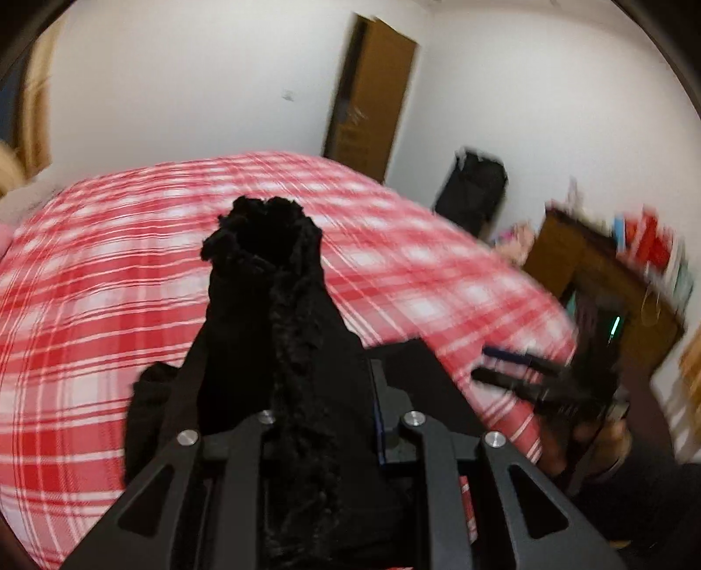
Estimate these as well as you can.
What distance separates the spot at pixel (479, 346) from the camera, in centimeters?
37.4 cm

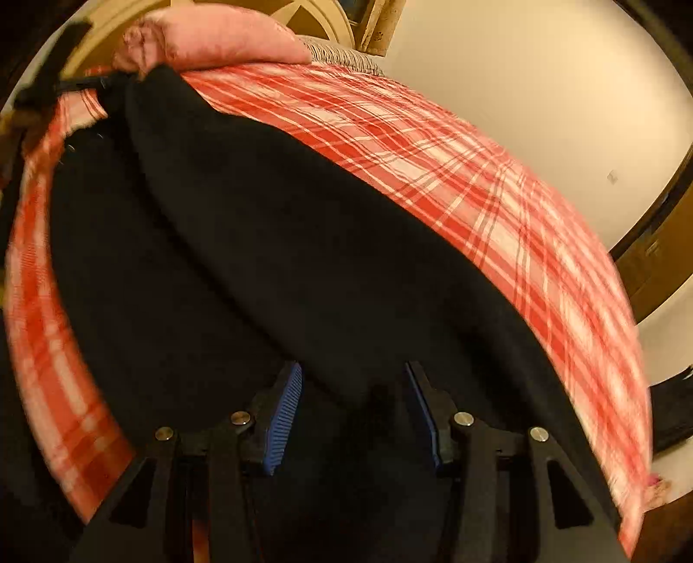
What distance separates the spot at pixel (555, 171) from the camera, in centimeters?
139.8 cm

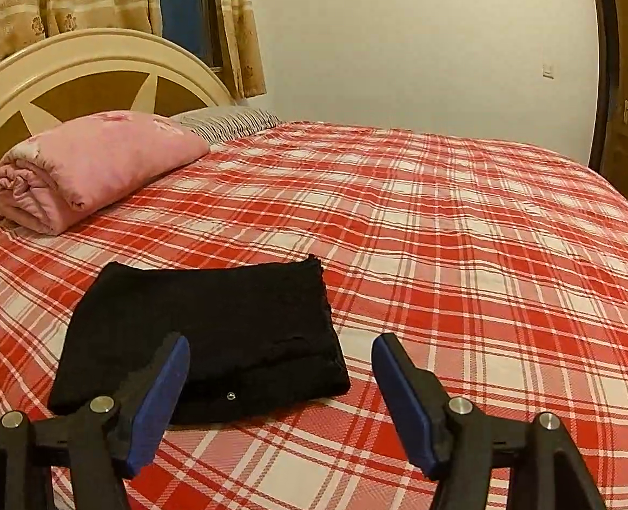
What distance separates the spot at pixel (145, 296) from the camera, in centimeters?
35.2 cm

